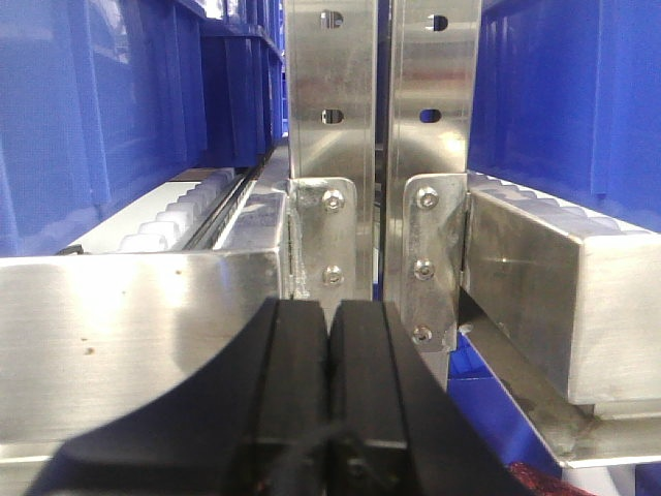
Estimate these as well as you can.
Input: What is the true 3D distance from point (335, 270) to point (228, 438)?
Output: about 241 mm
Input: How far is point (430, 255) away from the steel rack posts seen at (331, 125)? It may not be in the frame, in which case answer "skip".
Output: about 98 mm
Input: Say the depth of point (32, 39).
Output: about 237 mm
